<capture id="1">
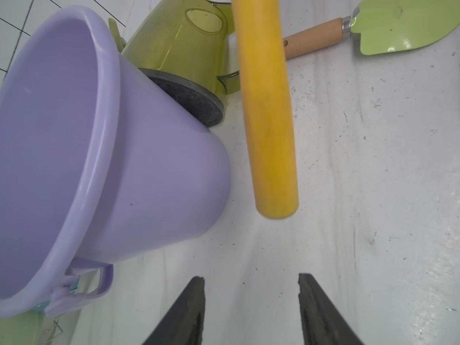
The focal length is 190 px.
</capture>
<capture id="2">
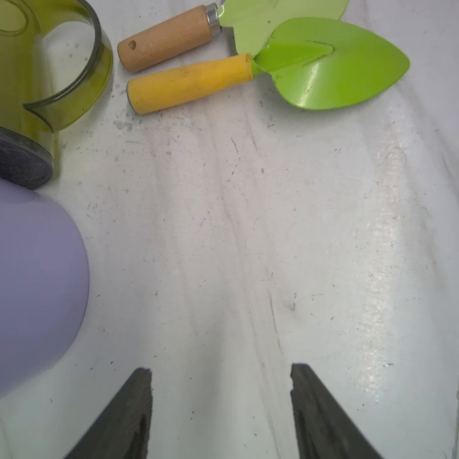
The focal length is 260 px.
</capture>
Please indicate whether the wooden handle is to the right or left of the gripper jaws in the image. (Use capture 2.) left
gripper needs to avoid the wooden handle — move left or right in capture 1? left
